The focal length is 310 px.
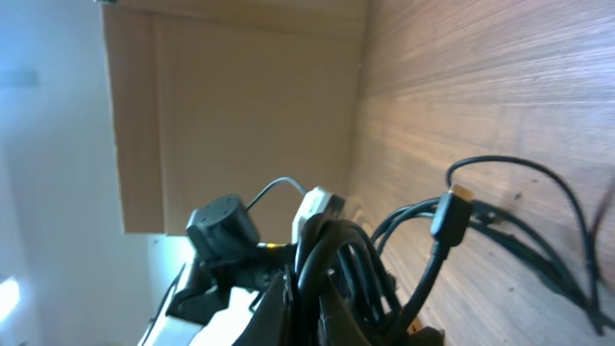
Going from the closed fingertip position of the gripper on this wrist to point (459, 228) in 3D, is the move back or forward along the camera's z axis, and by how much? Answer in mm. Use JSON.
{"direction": "forward", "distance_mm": 98}

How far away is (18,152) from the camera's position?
1.861 meters

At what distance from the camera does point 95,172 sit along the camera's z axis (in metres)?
1.944

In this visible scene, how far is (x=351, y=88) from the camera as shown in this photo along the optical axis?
950 mm

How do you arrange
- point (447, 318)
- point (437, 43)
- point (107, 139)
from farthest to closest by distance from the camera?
point (107, 139) > point (437, 43) > point (447, 318)

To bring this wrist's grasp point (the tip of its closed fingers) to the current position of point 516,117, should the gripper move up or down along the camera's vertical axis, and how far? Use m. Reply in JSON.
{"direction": "up", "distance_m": 0.094}

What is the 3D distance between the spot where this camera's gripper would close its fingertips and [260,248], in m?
0.286

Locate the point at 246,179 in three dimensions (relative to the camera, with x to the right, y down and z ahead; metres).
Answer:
(-0.185, 0.023, 1.000)

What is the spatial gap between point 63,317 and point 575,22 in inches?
123.48

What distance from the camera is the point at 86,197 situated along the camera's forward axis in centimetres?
199.6

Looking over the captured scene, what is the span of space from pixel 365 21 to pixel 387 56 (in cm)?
24.2

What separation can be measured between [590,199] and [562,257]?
5.8 centimetres

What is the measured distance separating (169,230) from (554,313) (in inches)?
40.03

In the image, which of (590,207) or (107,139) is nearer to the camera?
(590,207)

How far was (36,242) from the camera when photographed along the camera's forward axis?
2081 mm

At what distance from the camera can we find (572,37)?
27.7 cm

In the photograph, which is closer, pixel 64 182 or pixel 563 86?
pixel 563 86

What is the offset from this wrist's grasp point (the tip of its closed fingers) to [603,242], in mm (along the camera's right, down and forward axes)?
(238, 21, 150)

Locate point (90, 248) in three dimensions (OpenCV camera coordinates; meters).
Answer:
(-1.477, 0.527, 2.135)

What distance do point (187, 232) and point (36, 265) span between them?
256.6 cm

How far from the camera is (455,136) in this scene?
44.7 cm

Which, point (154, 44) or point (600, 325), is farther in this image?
point (154, 44)

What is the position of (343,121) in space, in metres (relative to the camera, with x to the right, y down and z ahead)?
(0.122, -0.158, 0.974)

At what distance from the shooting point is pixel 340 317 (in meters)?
0.065

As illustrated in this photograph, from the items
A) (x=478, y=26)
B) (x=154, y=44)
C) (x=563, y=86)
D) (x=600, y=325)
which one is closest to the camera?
(x=600, y=325)

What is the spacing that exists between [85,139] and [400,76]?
6.398ft

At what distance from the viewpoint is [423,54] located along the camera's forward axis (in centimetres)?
54.9
